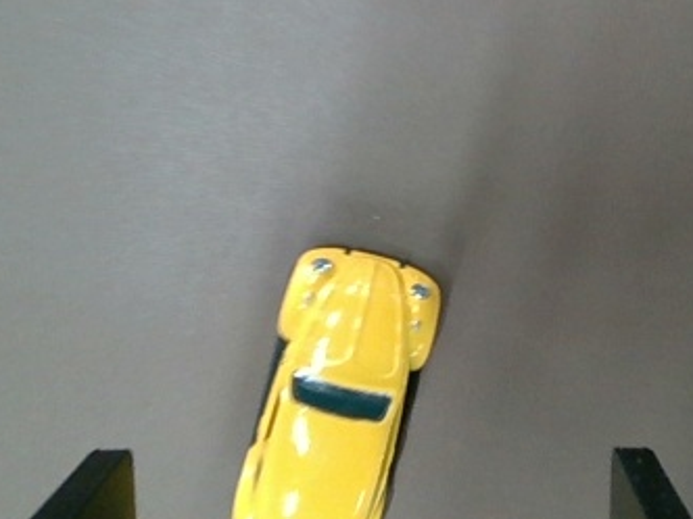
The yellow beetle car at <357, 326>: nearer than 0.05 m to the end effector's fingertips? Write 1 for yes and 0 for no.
0
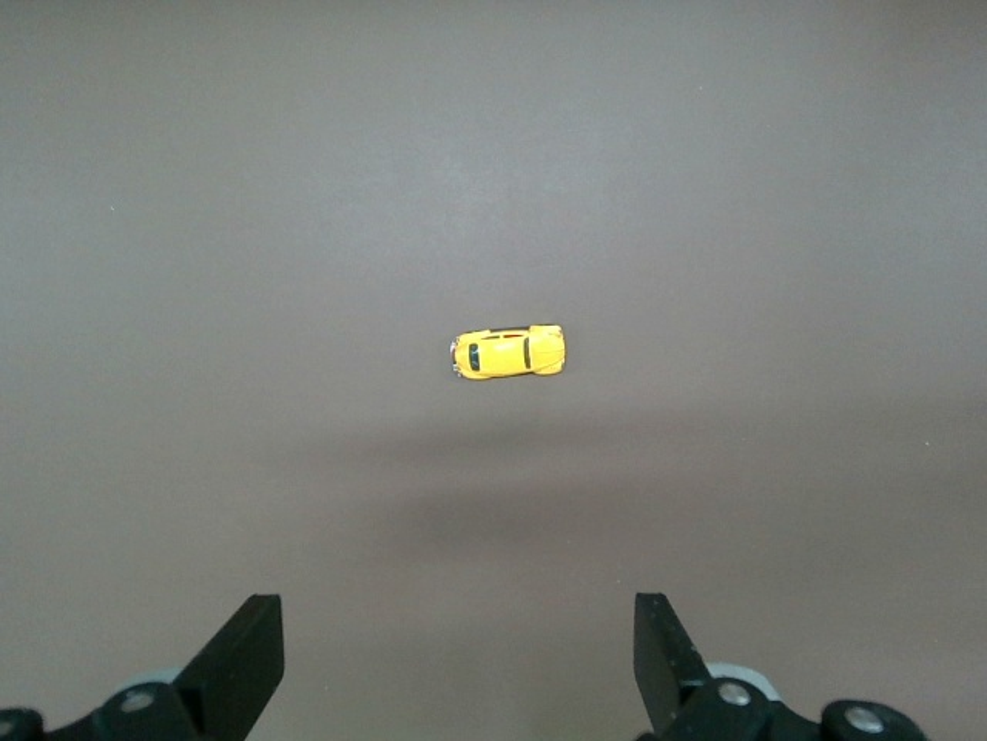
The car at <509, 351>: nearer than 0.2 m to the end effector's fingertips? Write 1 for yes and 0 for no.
0
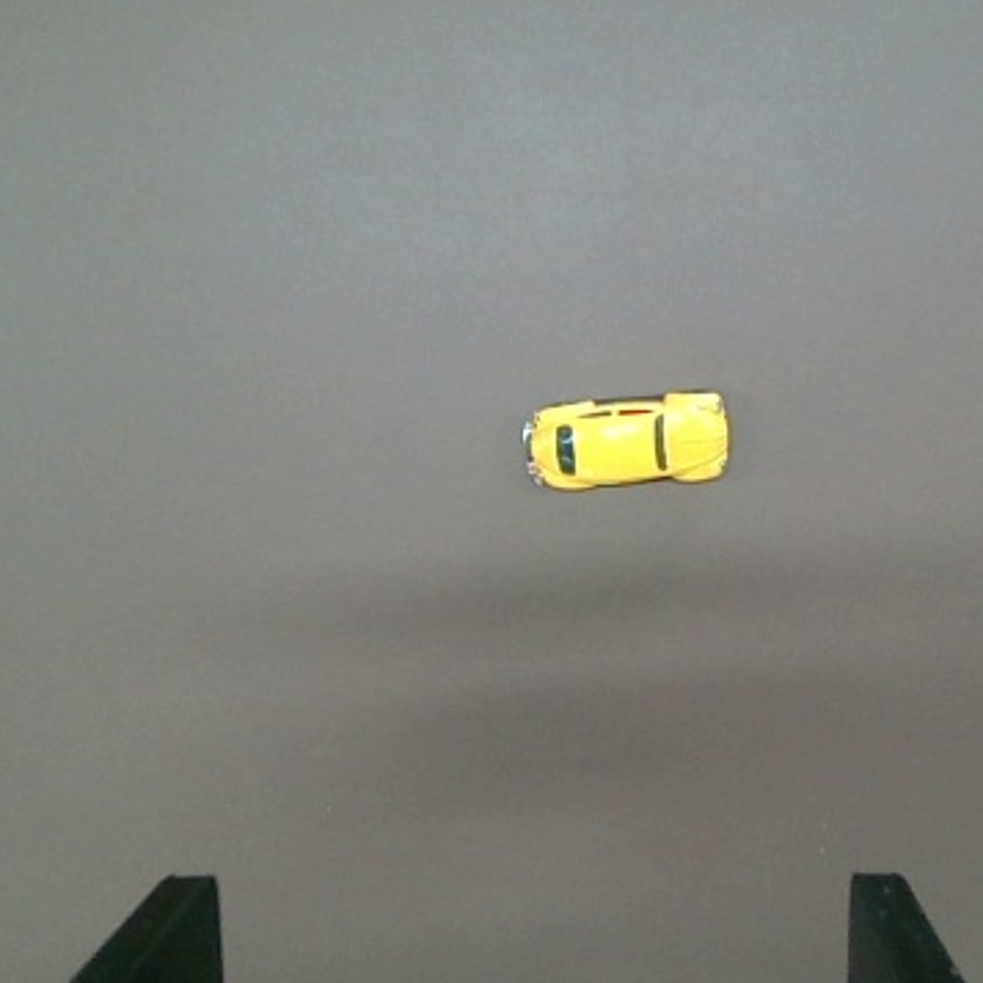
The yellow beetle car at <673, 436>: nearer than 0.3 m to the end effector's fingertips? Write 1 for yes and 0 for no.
0
